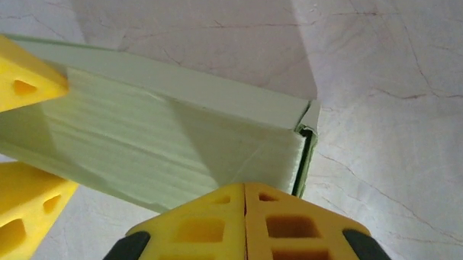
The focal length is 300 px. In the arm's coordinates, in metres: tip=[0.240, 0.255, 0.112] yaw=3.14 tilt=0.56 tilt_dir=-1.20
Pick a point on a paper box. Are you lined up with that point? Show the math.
Paper box: pixel (176, 140)
Where the gripper would land: (280, 151)
Error right in the picture ≈ -0.022 m
Error up in the picture ≈ 0.019 m
Picture right, in the arm's axes = (cos(yaw), sin(yaw)) = (cos(3.14), sin(3.14)) = (-1.000, 0.002)
Picture up, in the arm's axes = (-sin(yaw), cos(yaw)) = (-0.002, -1.000)
Move = error right × picture right + error up × picture up = -0.022 × (-1.000, 0.002) + 0.019 × (-0.002, -1.000) = (0.022, -0.019) m
Goal = tip + move = (0.240, 0.255) + (0.022, -0.019) = (0.262, 0.236) m
Length of the move = √(0.022² + (-0.019)²) = 0.029 m
Lined up (within 0.02 m)? 0.029 ≥ 0.02, so no
